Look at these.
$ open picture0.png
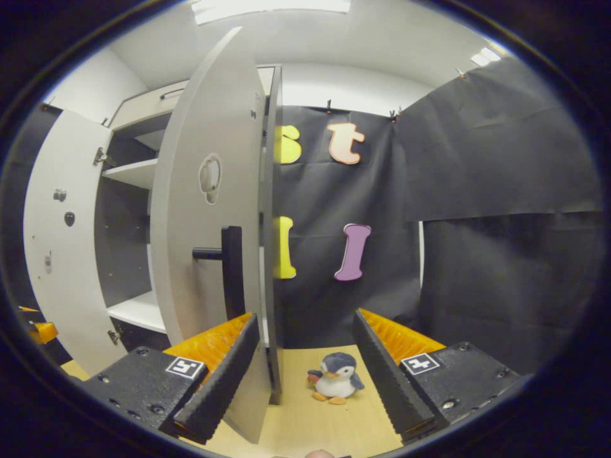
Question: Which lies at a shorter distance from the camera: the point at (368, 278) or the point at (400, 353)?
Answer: The point at (400, 353) is the nearer one.

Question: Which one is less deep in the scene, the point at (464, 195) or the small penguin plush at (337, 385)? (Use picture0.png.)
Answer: That's the small penguin plush at (337, 385).

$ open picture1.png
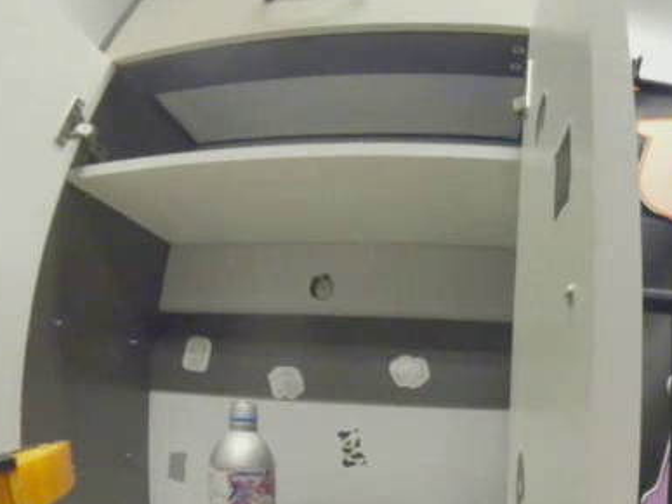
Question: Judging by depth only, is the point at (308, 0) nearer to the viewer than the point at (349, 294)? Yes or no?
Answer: Yes.

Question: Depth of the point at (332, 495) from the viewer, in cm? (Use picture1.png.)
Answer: It's 61 centimeters away.

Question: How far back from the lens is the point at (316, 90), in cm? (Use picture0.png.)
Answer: Close to 99 centimeters.

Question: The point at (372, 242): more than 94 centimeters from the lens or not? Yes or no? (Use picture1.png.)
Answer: No.

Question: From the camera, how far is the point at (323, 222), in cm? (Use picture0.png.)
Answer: The camera is 93 centimeters from the point at (323, 222).

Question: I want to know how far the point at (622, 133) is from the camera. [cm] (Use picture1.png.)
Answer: Looks like 16 centimeters.

